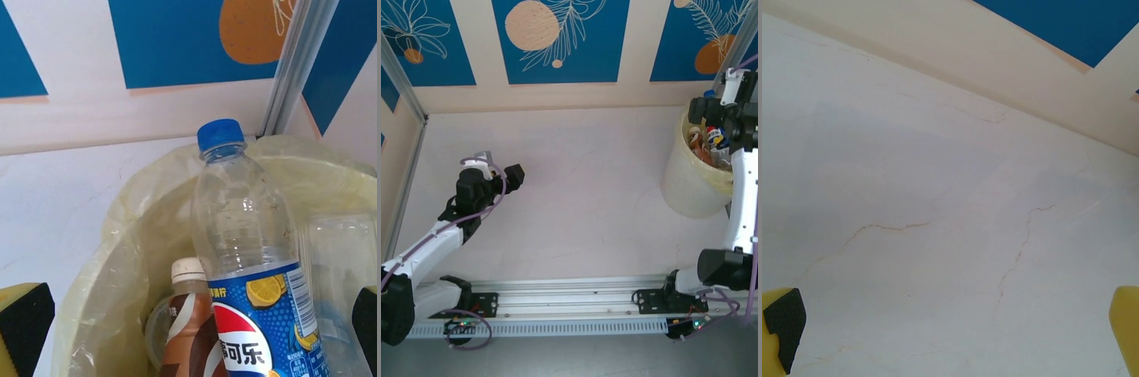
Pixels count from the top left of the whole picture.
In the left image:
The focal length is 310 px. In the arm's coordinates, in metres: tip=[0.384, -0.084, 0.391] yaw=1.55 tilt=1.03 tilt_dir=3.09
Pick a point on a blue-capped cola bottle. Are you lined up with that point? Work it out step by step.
Blue-capped cola bottle: pixel (243, 235)
Going straight down, the gripper lands at: (191, 342)
Offset right in the image ≈ 0.026 m
Offset up in the image ≈ 0.047 m
Image right, in the arm's axes = (cos(yaw), sin(yaw)) = (cos(1.55), sin(1.55)) = (0.021, 1.000)
Image up, in the arm's axes = (-sin(yaw), cos(yaw)) = (-1.000, 0.021)
Move = offset right · image right + offset up · image up = 0.026 · (0.021, 1.000) + 0.047 · (-1.000, 0.021) = (-0.046, 0.027) m
Goal = tip + move = (0.384, -0.084) + (-0.046, 0.027) = (0.338, -0.057) m
Distance to move = √((-0.046)² + 0.027²) = 0.053 m
Lined up (within 0.02 m)? 0.053 ≥ 0.02, so no
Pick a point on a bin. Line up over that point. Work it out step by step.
Bin: pixel (125, 235)
Going straight down, the gripper lands at: (191, 342)
Offset right in the image ≈ -0.042 m
Offset up in the image ≈ 0.052 m
Image right, in the arm's axes = (cos(yaw), sin(yaw)) = (cos(1.55), sin(1.55)) = (0.021, 1.000)
Image up, in the arm's axes = (-sin(yaw), cos(yaw)) = (-1.000, 0.021)
Move = offset right · image right + offset up · image up = -0.042 · (0.021, 1.000) + 0.052 · (-1.000, 0.021) = (-0.053, -0.041) m
Goal = tip + move = (0.384, -0.084) + (-0.053, -0.041) = (0.331, -0.125) m
Distance to move = √((-0.053)² + (-0.041)²) = 0.067 m
Already lined up (within 0.02 m)? 0.067 ≥ 0.02, so no
